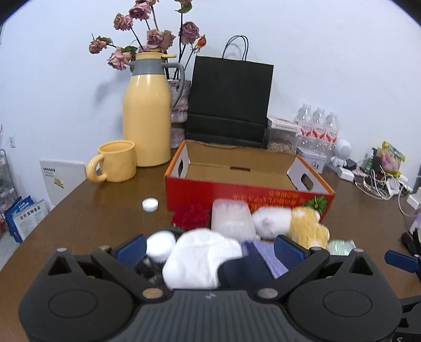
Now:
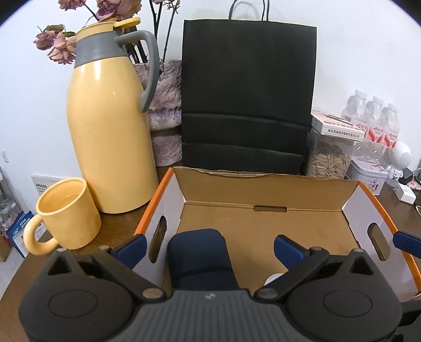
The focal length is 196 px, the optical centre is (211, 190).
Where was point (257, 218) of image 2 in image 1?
[232, 172]
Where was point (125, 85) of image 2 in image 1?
[164, 91]
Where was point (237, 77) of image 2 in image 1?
[224, 94]
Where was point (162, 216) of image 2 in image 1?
[181, 163]
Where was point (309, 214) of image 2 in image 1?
[264, 174]
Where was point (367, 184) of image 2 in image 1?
[309, 164]
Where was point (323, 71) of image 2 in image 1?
[281, 91]
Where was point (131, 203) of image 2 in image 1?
[156, 161]
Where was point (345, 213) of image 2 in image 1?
[289, 175]
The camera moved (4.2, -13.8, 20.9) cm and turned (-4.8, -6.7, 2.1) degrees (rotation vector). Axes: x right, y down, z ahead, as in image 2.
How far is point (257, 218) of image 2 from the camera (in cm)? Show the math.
In image 1: (232, 172)
Lens distortion: small
With the camera's turn undone = (232, 172) rotated by (4.8, 6.7, -2.1) degrees = (255, 154)
Shift in y = 154 - 218 = -64 px
Pixels from centre = 154 - 190 = -36 px
Depth = (focal length * move down - pixels from centre * move ahead) / shift = (196 * (-13.8) - (-36) * 20.9) / (-64) = (-2704.8 - (-752.4)) / (-64) = -1952.4 / (-64) = 30.5 cm
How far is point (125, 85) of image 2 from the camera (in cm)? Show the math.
In image 1: (164, 91)
Lens distortion: too large to triangulate
Depth ~ 23.0 cm
